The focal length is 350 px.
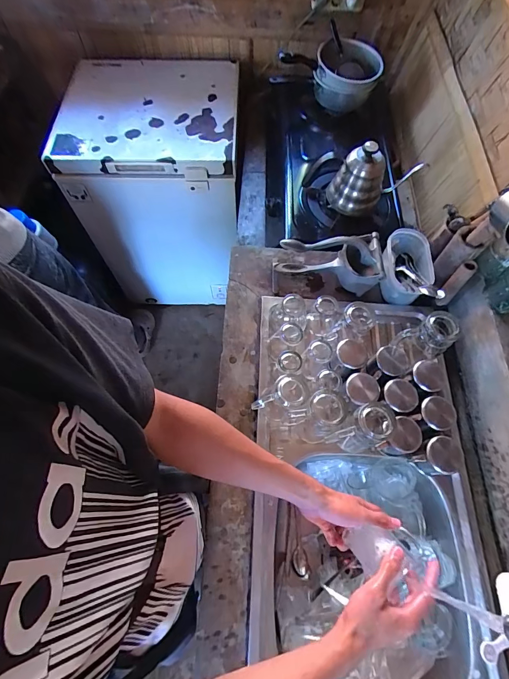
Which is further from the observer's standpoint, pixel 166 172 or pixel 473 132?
pixel 166 172

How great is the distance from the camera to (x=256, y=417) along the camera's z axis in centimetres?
68.9

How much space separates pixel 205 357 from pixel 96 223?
75.2 centimetres

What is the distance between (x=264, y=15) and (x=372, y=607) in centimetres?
149.8

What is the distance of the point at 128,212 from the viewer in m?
1.18

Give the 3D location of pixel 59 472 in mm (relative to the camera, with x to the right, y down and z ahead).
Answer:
(-138, 94, 245)

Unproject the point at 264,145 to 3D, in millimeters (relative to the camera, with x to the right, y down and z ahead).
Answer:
(35, -647, 1156)

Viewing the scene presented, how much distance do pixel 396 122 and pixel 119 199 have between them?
3.539 ft

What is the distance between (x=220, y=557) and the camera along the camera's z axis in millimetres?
591

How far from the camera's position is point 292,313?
0.73 m

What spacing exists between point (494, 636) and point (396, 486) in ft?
0.83

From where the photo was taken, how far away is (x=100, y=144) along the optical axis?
1.01m

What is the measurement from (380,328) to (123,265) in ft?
3.62

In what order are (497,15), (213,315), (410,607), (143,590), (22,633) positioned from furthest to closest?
(213,315)
(497,15)
(410,607)
(143,590)
(22,633)

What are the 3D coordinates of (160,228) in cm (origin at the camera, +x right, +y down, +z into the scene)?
(-35.0, -41.4, 129.0)

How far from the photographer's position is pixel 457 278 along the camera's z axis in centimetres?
73.5

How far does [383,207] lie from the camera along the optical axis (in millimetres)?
949

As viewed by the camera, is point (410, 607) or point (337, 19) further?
point (337, 19)

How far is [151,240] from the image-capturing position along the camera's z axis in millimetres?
1346

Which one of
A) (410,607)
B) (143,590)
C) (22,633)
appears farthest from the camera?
(410,607)

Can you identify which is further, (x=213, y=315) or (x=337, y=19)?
(x=213, y=315)

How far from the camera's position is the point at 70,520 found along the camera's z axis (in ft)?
0.83

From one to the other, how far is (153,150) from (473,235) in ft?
2.88
